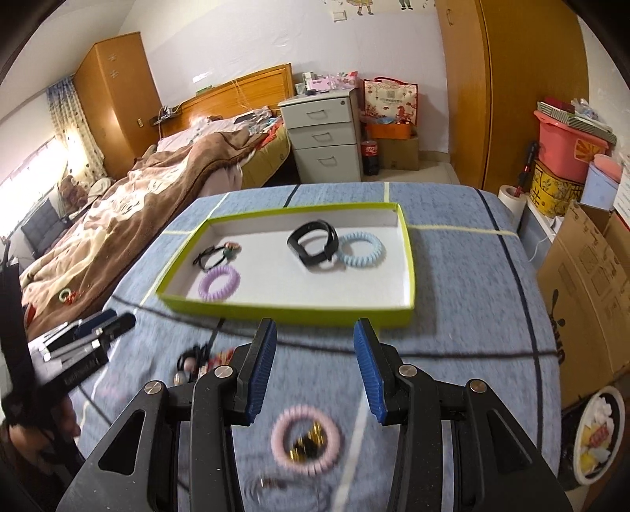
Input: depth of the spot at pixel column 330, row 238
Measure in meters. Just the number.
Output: 0.262
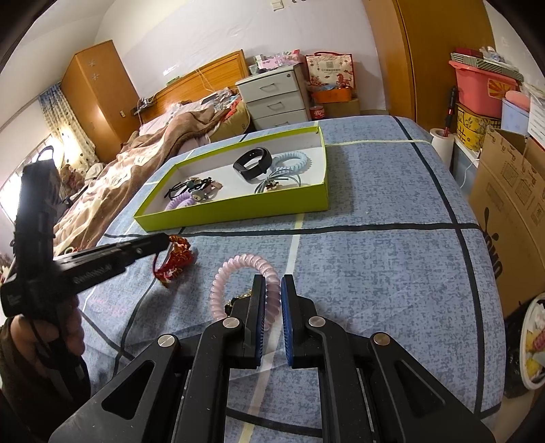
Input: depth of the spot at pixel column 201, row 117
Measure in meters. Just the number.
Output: 1.204
